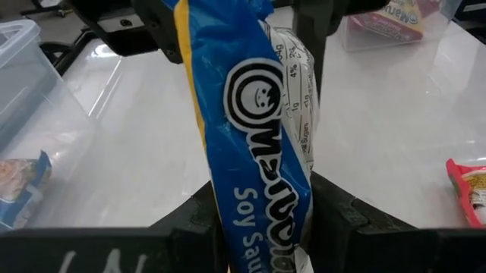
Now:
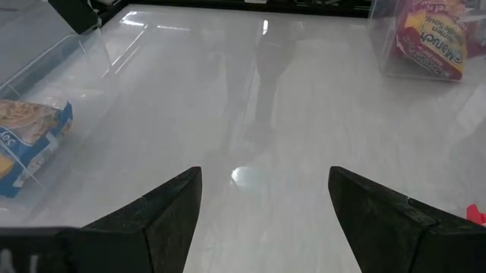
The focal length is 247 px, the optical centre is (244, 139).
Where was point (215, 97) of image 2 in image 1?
[188, 112]
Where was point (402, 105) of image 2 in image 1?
[370, 76]
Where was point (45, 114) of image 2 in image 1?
[21, 167]
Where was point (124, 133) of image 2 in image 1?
[105, 167]
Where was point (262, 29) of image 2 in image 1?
hidden
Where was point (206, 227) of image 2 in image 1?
hidden
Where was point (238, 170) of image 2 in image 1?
hidden
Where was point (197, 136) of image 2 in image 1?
[176, 154]
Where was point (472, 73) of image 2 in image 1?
[431, 30]
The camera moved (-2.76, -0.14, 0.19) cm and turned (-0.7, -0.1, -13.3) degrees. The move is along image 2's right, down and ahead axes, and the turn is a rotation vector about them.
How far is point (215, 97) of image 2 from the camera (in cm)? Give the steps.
Match in image 1: (188, 112)
Lens distortion: small
With the camera's turn undone = (188, 112) rotated by (0.7, 0.1, 13.3) degrees = (196, 97)
Shift in x = 196 - 215 = -19 px
Pixels from centre = 196 - 244 = -48 px
Depth = (focal length * move right - pixels from centre * move ahead) / shift = (247 * (-2.76) - (-48) * 0.19) / (-19) = (-681.72 - (-9.12)) / (-19) = -672.6 / (-19) = 35.4 cm
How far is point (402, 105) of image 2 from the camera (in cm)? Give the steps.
Match in image 1: (370, 76)
Lens distortion: small
With the camera's turn undone = (370, 76) rotated by (0.7, 0.1, 13.3) degrees = (382, 104)
Shift in x = 382 - 402 = -20 px
Pixels from centre = 382 - 244 = 138 px
Depth = (focal length * move right - pixels from centre * move ahead) / shift = (247 * (-2.76) - 138 * 0.19) / (-20) = (-681.72 - 26.22) / (-20) = -707.94 / (-20) = 35.4 cm
